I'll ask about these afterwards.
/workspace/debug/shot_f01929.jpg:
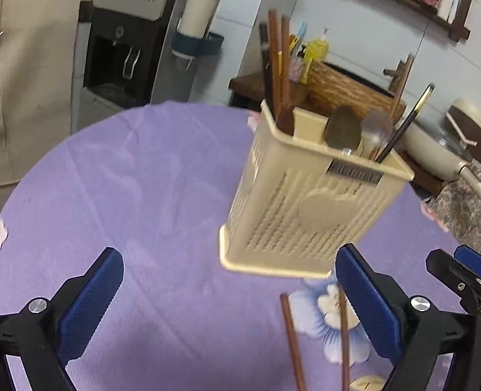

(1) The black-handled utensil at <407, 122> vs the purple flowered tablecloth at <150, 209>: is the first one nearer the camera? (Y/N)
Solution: Y
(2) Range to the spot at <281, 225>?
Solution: 23.8 centimeters
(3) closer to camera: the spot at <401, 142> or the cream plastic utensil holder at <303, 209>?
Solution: The cream plastic utensil holder at <303, 209>
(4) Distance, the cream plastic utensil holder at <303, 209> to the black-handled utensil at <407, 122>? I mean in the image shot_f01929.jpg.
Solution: 14.6 centimeters
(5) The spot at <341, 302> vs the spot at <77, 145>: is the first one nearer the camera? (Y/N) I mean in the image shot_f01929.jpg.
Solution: Y
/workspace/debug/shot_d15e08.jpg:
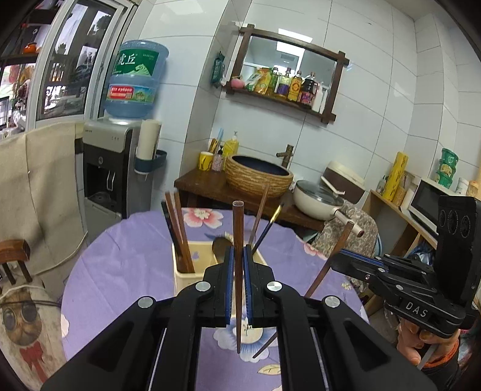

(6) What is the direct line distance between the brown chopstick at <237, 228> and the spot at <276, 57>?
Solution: 133.1 centimeters
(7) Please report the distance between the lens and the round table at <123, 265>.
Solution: 35.0 centimeters
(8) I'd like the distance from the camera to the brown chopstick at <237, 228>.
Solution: 12.0 centimeters
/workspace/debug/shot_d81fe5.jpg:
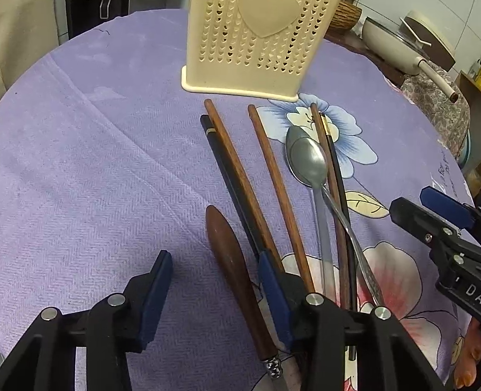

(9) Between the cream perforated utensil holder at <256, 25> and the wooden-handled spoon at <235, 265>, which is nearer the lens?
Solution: The wooden-handled spoon
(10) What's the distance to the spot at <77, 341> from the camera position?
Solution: 5.6 centimeters
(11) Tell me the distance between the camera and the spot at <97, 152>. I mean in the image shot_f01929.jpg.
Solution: 33.9 centimeters
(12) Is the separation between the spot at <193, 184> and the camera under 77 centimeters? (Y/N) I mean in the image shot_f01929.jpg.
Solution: Y
